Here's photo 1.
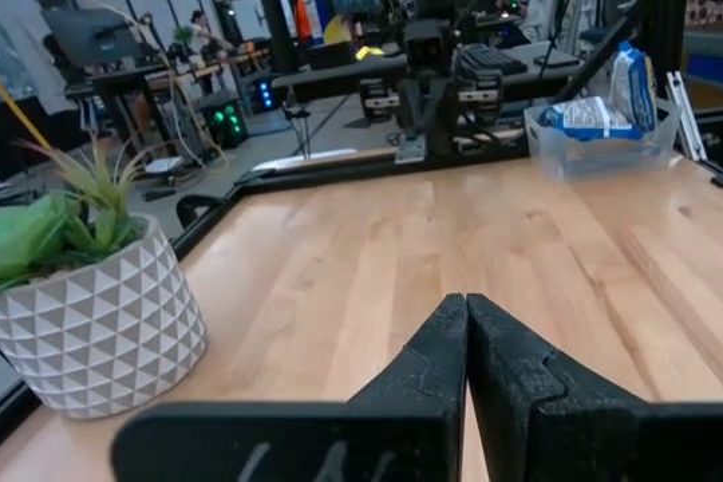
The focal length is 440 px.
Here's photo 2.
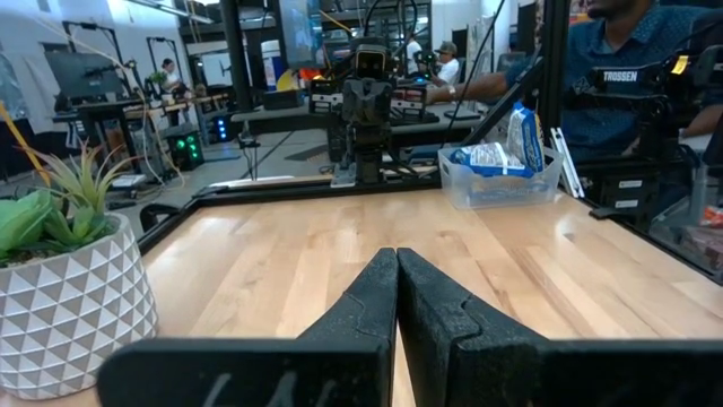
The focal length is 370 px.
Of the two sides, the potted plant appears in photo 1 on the left.
